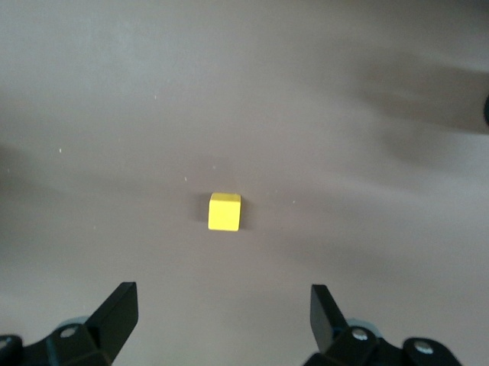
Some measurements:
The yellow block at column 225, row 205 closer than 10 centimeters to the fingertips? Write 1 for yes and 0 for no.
0
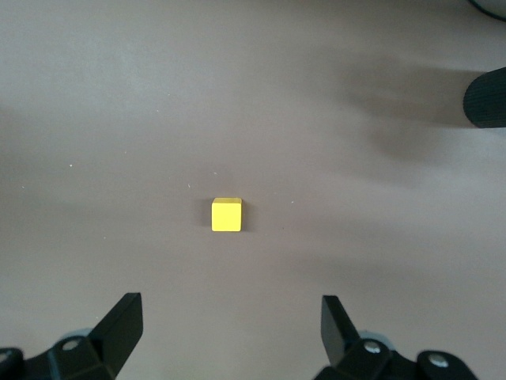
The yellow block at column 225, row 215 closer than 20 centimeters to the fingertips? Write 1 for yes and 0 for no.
0
